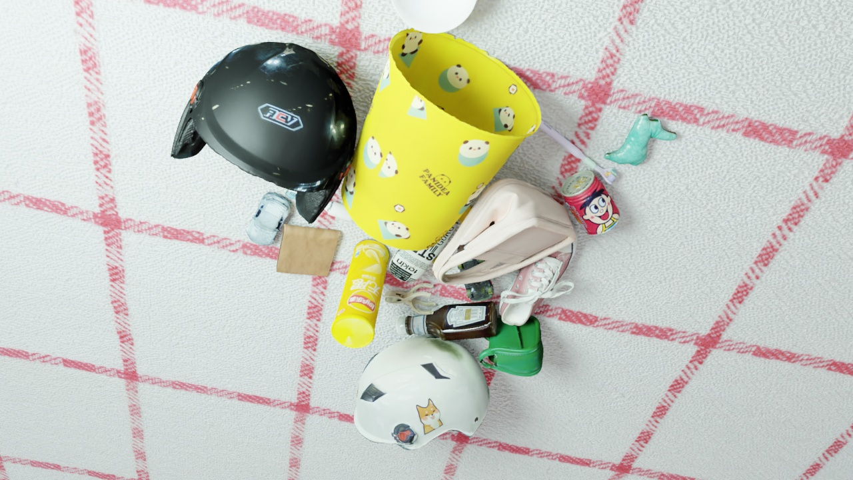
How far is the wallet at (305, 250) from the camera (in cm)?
113.3
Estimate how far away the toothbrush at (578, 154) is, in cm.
98.0
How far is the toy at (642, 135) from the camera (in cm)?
96.1
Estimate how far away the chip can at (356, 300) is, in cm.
106.4
